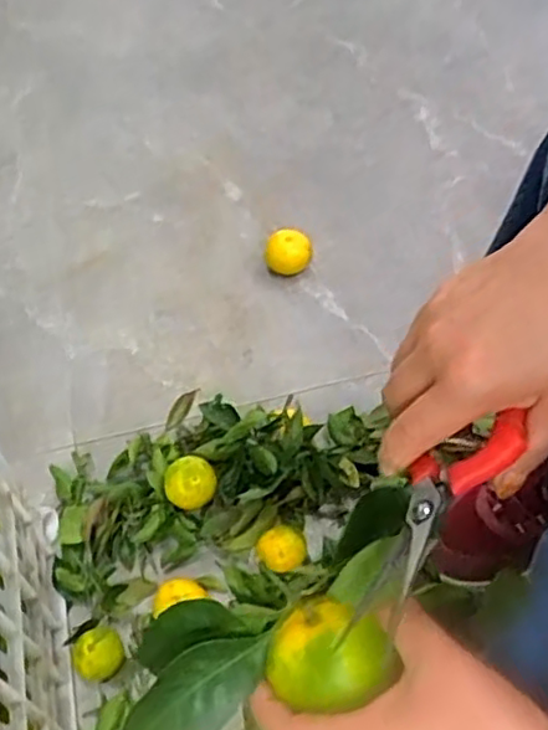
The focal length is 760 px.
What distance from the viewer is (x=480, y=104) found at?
114.8 centimetres

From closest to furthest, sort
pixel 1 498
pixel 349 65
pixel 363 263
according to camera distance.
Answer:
1. pixel 1 498
2. pixel 363 263
3. pixel 349 65

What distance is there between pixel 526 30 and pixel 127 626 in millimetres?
1051

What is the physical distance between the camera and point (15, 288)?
103.9 centimetres

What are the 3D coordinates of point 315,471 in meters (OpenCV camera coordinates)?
(0.044, 0.114, 0.806)

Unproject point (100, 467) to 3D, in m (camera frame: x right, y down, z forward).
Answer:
(-0.197, 0.116, 0.845)

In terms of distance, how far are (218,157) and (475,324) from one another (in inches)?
34.56

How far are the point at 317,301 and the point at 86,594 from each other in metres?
0.459

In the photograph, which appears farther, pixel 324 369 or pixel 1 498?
pixel 324 369

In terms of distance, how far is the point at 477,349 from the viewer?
0.327 m

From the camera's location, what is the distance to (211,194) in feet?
3.634

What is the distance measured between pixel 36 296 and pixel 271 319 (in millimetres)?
330

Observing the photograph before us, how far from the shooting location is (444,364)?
33.2cm

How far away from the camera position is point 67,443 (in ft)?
2.886

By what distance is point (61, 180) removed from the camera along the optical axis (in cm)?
114.7

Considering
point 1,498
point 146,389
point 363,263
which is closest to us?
point 1,498

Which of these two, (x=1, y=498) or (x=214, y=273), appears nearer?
(x=1, y=498)

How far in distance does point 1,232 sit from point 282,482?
1.965 feet

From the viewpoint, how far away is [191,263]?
1.035m

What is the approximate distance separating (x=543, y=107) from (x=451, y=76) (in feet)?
0.505

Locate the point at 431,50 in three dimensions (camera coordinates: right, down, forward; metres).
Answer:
(0.243, -0.486, 1.220)

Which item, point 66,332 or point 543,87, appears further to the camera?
point 543,87

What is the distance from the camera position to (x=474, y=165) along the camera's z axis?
3.529ft
